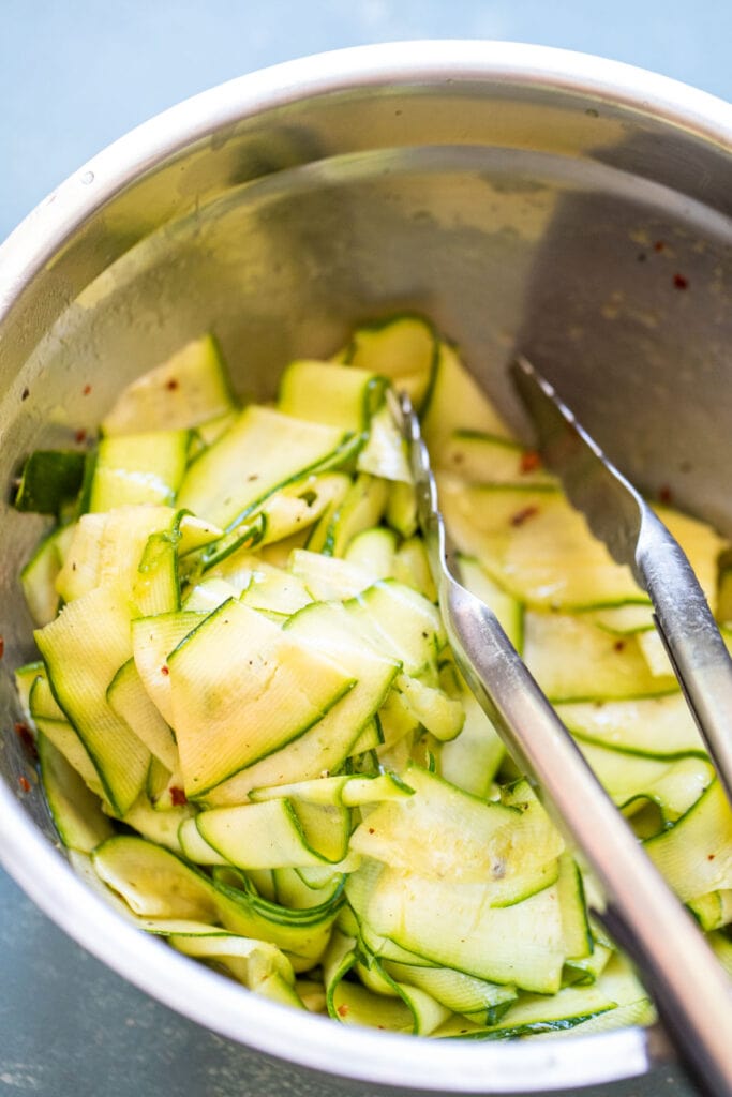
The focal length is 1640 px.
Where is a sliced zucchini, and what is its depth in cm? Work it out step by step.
Pixel: (88, 682)
Edge pixels: (77, 599), (123, 814)
Span in the image = sqrt((123 - 77)^2 + (814 - 599)^2) = 220 px
Real span: about 6.5 cm
Distance = focal length * real span / span in the image = 1640 * 6.5 / 220 = 48.5 cm
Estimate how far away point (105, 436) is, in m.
0.539
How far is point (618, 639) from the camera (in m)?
0.556
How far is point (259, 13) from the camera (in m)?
0.634
